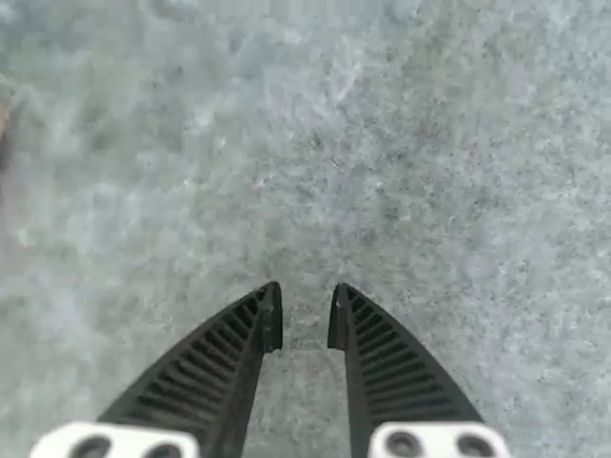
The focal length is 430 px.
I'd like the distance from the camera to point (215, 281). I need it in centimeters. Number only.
13.5
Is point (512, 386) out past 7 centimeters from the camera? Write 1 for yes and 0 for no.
1
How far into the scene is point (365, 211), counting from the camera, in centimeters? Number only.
14.3
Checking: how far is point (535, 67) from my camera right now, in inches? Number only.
6.1
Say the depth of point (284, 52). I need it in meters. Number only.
0.141
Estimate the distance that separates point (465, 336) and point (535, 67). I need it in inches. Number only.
3.9
